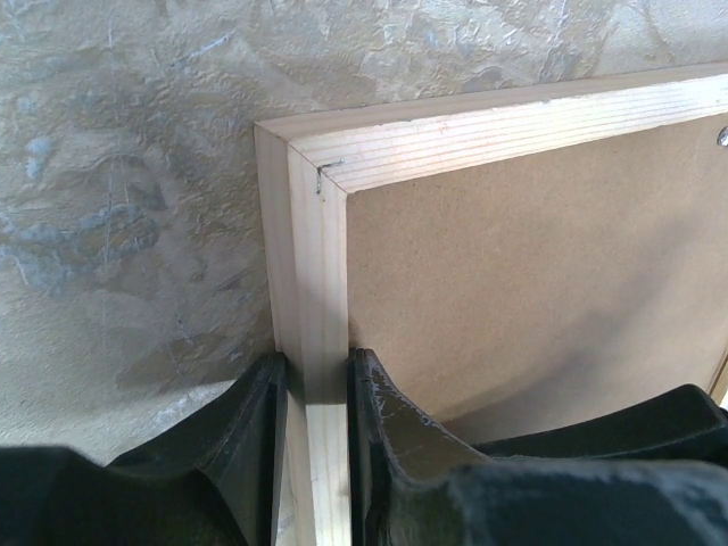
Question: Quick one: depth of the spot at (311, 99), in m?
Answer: 0.122 metres

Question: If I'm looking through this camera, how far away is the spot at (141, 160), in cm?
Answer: 10.7 centimetres

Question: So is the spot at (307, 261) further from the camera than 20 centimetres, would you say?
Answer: no

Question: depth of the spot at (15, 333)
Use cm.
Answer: 10.7 centimetres

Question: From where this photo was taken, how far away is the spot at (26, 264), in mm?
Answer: 103 millimetres

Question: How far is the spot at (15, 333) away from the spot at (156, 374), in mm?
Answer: 36 millimetres

